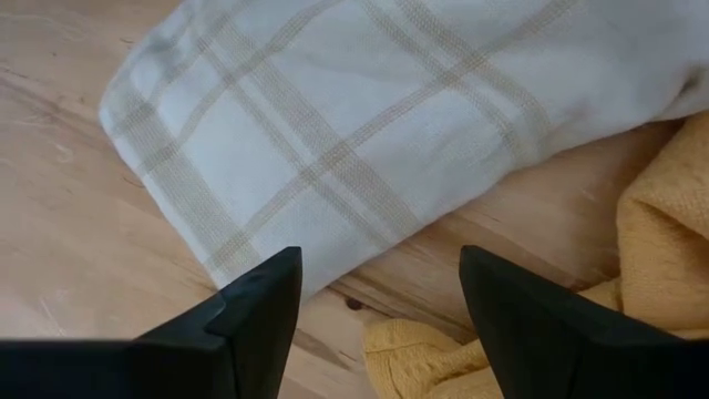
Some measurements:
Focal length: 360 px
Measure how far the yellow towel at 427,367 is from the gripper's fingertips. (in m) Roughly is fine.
~0.07 metres
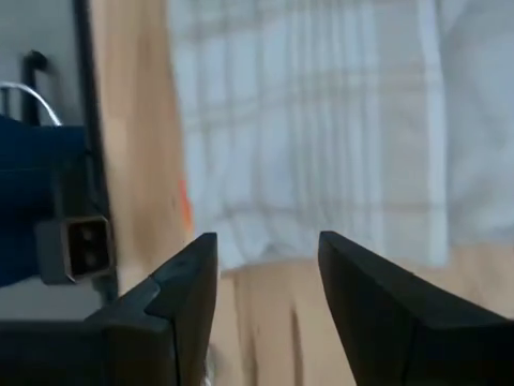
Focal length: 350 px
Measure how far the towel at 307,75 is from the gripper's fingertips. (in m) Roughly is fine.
~0.13 metres
